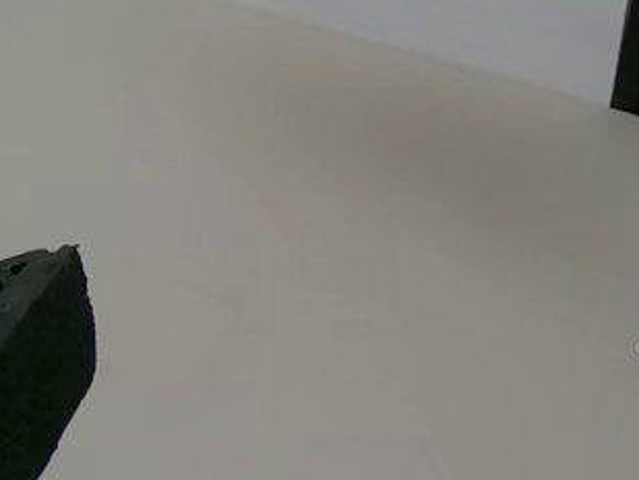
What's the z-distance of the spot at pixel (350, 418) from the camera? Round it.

42 cm

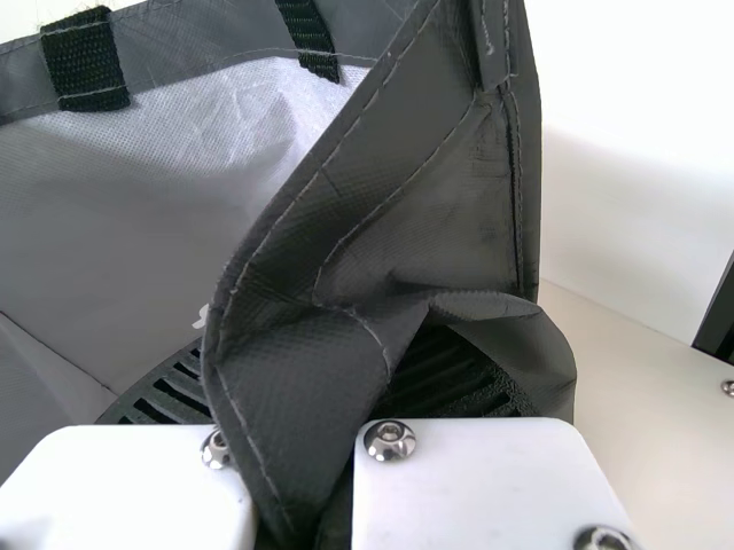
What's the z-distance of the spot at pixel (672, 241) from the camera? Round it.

30 cm

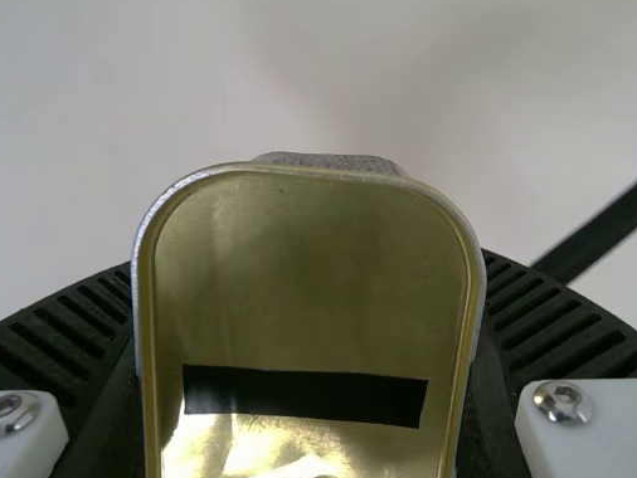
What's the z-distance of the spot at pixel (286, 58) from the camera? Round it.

21 cm

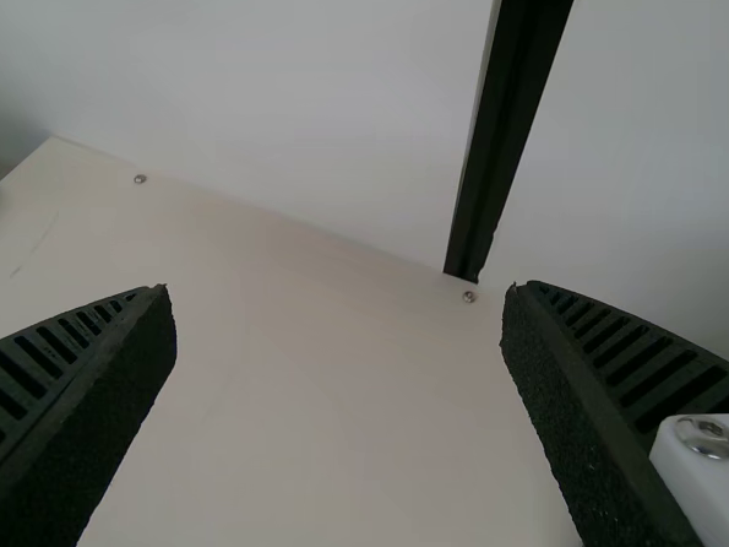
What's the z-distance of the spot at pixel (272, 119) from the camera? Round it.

45 cm

